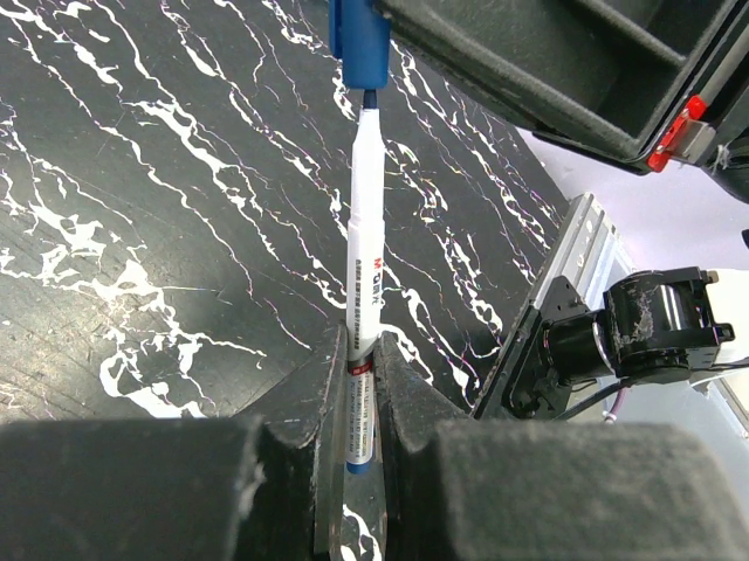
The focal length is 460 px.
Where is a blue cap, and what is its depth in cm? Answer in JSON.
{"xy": [359, 32], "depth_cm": 9.9}
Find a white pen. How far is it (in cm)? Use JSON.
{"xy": [368, 160], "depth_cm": 11.5}
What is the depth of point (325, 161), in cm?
36.8
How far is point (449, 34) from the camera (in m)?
0.100
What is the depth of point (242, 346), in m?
0.278
